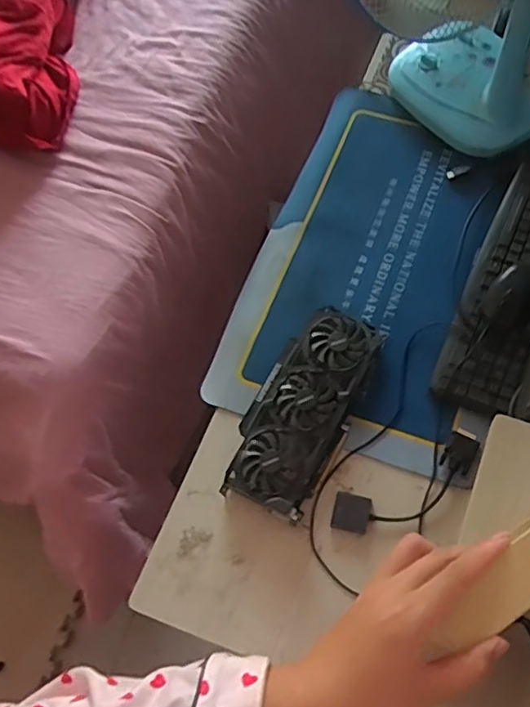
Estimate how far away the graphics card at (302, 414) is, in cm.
75.7
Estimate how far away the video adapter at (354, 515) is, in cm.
71.5
